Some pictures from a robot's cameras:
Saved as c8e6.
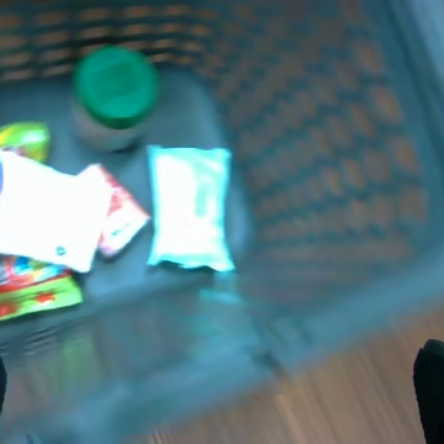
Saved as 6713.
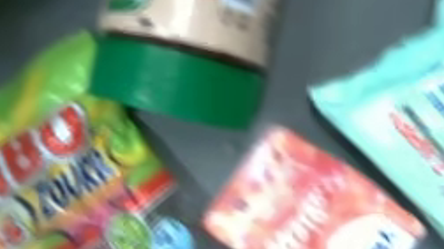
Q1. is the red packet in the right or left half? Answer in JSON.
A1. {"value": "right"}

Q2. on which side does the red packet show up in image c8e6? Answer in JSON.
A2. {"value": "left"}

